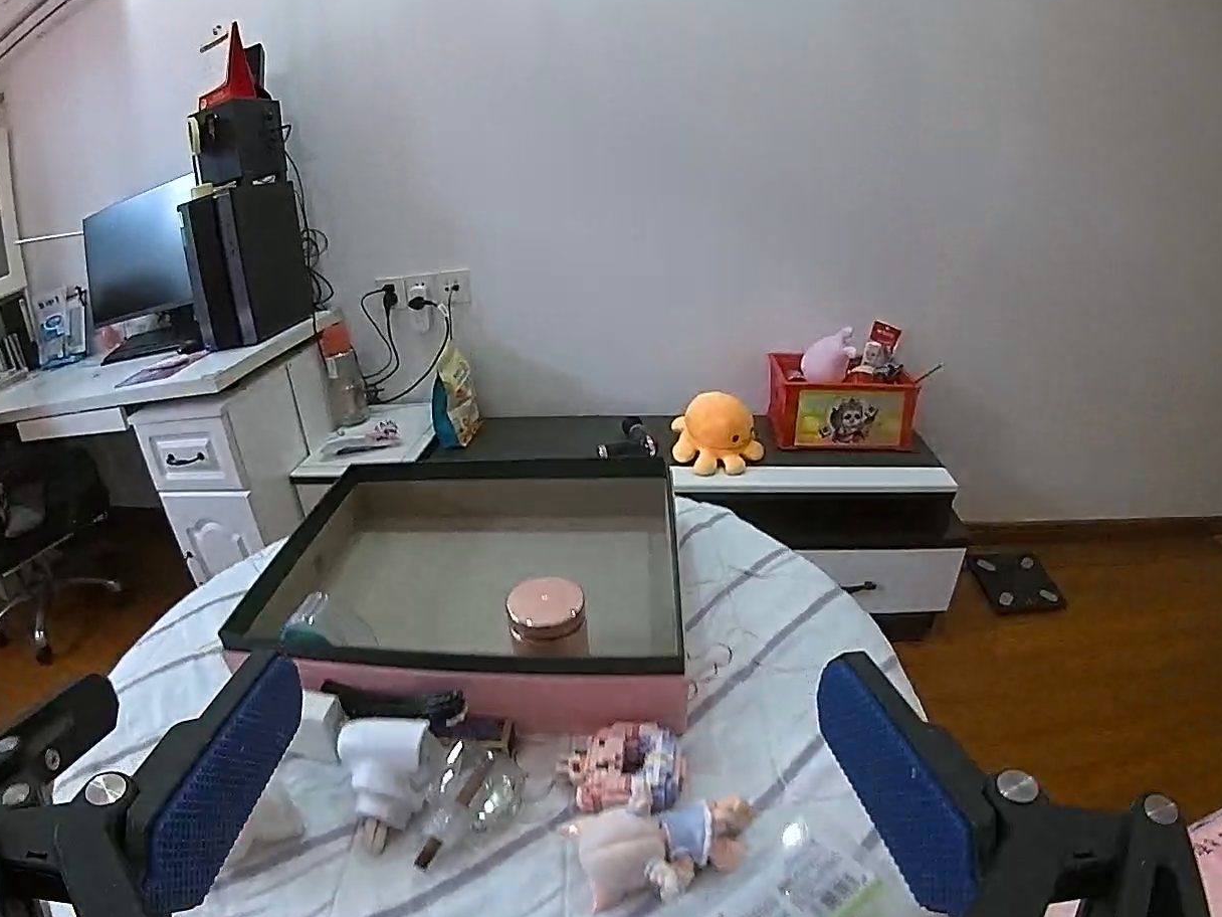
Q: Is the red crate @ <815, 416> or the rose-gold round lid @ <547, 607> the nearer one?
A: the rose-gold round lid
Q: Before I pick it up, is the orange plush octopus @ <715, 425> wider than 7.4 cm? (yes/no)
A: yes
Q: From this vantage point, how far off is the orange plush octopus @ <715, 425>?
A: 122.6 cm
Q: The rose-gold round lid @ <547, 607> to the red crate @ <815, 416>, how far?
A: 110.2 cm
